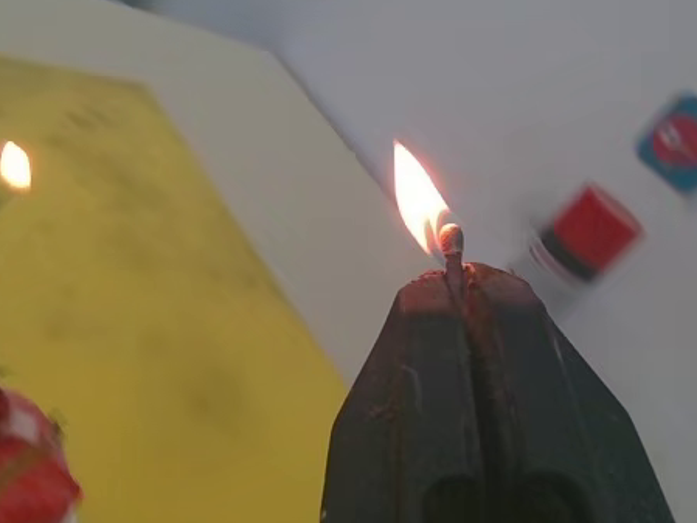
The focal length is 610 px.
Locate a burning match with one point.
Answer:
[449, 242]

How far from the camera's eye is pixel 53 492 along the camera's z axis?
0.190m

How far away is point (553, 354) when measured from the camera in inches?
2.79

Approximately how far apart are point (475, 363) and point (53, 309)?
321 mm

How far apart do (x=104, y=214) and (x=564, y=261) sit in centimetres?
35.4

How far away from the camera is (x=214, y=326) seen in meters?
0.406

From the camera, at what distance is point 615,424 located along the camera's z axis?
64 millimetres

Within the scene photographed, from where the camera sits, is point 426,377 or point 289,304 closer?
point 426,377

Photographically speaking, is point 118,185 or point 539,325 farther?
point 118,185

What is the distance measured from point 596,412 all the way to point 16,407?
18.8cm

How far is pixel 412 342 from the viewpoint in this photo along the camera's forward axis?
7.3 cm

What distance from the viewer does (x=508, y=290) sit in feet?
0.271

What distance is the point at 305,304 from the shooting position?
1.577 ft

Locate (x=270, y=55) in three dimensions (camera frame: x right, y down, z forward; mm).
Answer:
(-110, -296, 871)

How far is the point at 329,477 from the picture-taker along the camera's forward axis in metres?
0.064

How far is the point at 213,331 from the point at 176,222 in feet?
0.342

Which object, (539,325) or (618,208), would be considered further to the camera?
(618,208)

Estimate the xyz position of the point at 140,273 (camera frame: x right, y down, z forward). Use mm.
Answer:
(-132, 7, 403)
